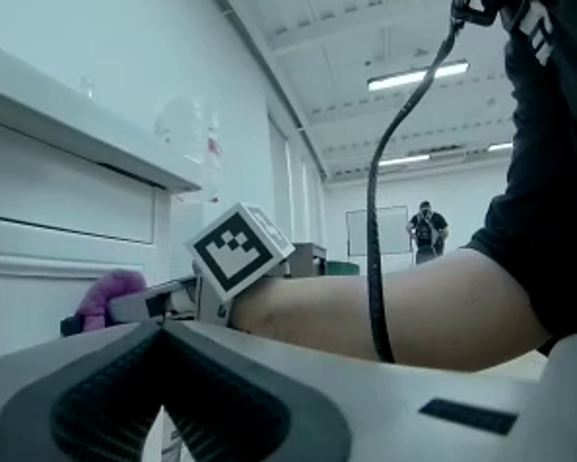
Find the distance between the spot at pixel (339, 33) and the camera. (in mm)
2781 mm.
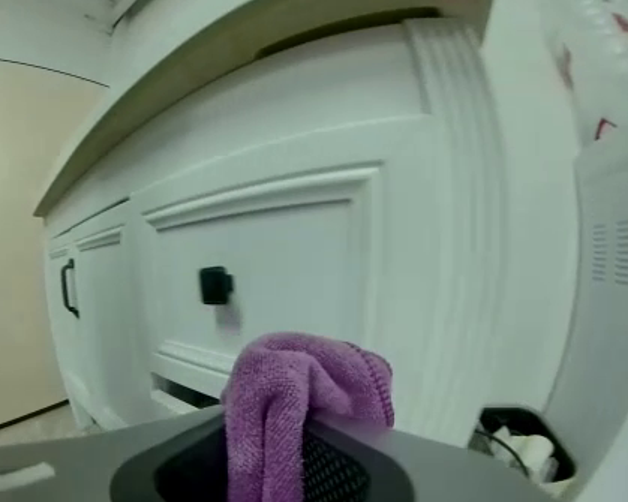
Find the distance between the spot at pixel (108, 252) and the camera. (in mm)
260 mm.
